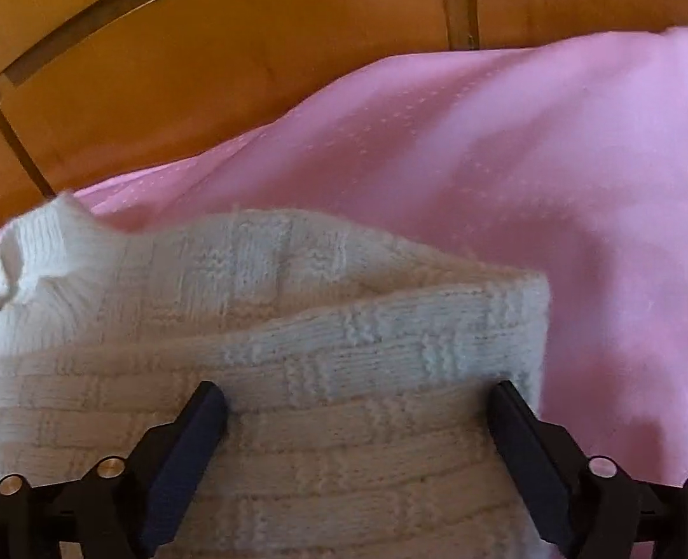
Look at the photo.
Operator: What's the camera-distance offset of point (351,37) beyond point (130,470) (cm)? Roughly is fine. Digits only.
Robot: 16
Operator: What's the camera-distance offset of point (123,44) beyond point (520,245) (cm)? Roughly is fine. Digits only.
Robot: 8
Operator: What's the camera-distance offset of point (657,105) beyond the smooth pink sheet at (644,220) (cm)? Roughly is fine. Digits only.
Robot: 3
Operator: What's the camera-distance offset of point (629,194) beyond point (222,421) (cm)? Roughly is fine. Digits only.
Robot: 3
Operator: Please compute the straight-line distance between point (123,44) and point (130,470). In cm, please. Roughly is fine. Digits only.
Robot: 27
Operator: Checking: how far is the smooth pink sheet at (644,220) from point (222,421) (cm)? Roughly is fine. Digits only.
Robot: 17
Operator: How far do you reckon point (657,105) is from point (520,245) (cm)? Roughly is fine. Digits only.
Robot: 15
